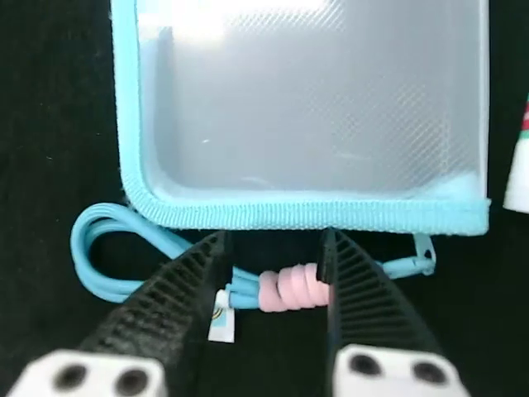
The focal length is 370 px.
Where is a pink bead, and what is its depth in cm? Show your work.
Location: (290, 287)
Edges: (290, 267), (295, 310)
Apparent size = √((295 - 290)² + (310 - 267)²) = 43 px
Physical size ≈ 1.7 cm
Depth = focal length × physical size / apparent size = 370 × 1.7 / 43 = 14.6 cm
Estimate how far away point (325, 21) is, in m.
0.144
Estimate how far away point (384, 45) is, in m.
0.139
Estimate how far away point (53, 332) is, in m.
0.190
